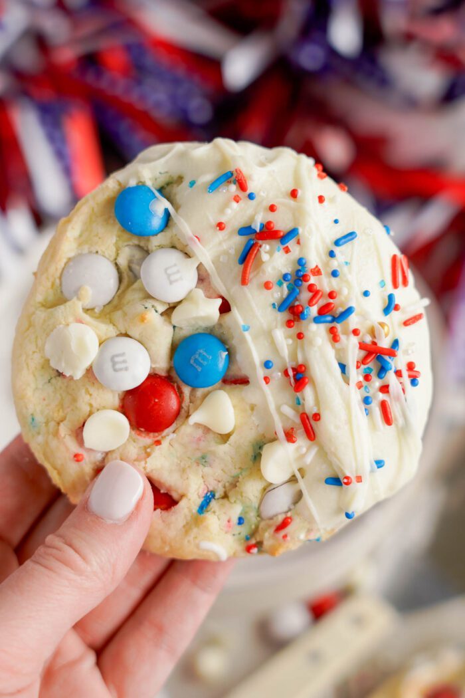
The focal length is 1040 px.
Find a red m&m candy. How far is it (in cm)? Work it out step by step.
Position in the image: (152, 404)
Edges: (129, 421), (175, 387)
Size in pixels = √((175 - 129)² + (421 - 387)²) = 57 px
True size ≈ 1.3 cm
Distance = focal length × true size / size in pixels = 1040 × 1.3 / 57 = 23.7 cm
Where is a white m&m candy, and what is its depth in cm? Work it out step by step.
Position in the image: (121, 363)
Edges: (93, 371), (149, 357)
Size in pixels = √((149 - 93)² + (371 - 357)²) = 58 px
True size ≈ 1.3 cm
Distance = focal length × true size / size in pixels = 1040 × 1.3 / 58 = 23.3 cm
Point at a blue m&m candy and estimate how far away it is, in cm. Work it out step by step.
Position in the image: (141, 211)
Edges: (118, 194), (164, 228)
Size in pixels = √((164 - 118)² + (228 - 194)²) = 57 px
True size ≈ 1.3 cm
Distance = focal length × true size / size in pixels = 1040 × 1.3 / 57 = 23.7 cm
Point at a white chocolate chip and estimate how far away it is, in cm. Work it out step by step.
Position in the image: (72, 348)
Edges: (60, 373), (82, 324)
Size in pixels = √((82 - 60)² + (373 - 324)²) = 54 px
True size ≈ 1.2 cm
Distance = focal length × true size / size in pixels = 1040 × 1.2 / 54 = 23.1 cm
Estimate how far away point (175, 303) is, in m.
0.245
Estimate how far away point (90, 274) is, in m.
0.243
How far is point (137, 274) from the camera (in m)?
0.248
